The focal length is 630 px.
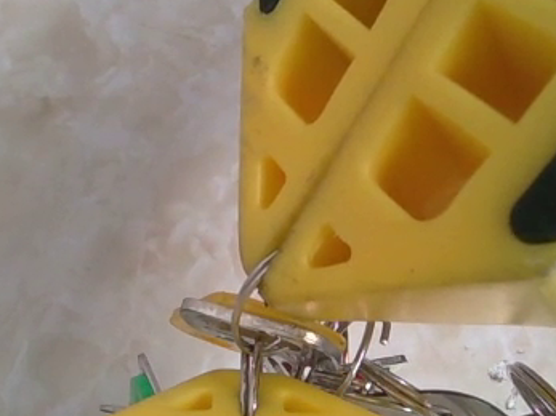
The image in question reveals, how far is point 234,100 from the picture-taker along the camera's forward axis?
0.298 m

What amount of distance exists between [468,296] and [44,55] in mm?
278

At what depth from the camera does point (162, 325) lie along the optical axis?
231mm

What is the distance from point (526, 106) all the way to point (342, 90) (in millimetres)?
20

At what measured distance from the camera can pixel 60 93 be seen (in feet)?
0.926

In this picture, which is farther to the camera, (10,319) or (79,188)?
(79,188)

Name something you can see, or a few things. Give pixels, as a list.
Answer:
- thin small wire ring (247, 349)

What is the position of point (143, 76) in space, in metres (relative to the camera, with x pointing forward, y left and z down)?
(0.297, 0.065, -0.063)

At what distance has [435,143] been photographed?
0.067 metres

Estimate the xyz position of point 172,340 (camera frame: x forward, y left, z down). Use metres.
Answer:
(0.229, 0.039, 0.048)

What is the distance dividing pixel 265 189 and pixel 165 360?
16.0cm

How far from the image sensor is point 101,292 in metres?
0.234

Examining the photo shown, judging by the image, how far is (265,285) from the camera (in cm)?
8.0

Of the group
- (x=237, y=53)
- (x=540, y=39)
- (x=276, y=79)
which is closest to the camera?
(x=540, y=39)

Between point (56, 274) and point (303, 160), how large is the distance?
0.185m

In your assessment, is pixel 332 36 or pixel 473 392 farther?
pixel 473 392

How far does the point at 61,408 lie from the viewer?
8.27 inches

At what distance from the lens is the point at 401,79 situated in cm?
6.5
